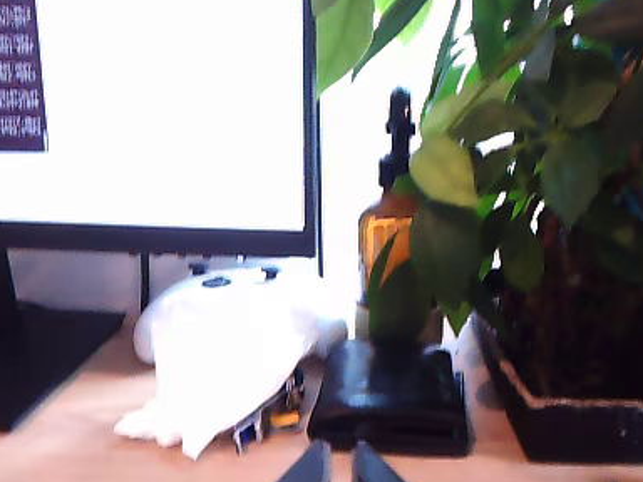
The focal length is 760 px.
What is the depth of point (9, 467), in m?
0.439
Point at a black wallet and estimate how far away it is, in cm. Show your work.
Pixel: (392, 397)
Edges: (321, 392), (463, 403)
Size in pixels = sqrt((463 - 321)**2 + (403 - 392)**2) = 142 px
Real size ~ 8.6 cm
Depth = focal length * real size / size in pixels = 760 * 8.6 / 142 = 46.0 cm
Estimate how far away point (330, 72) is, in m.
0.443
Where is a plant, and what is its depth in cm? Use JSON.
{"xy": [638, 112], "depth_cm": 34.8}
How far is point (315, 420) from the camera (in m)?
0.448
